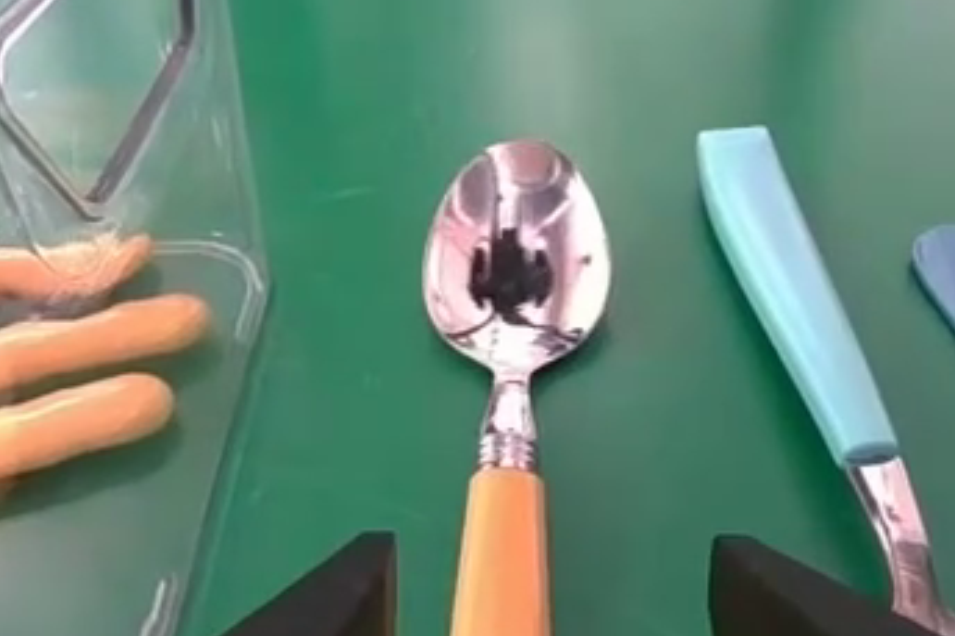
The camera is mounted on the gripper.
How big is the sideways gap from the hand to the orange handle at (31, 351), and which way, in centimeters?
left by 10 cm

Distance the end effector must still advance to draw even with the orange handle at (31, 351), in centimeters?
roughly 8 cm

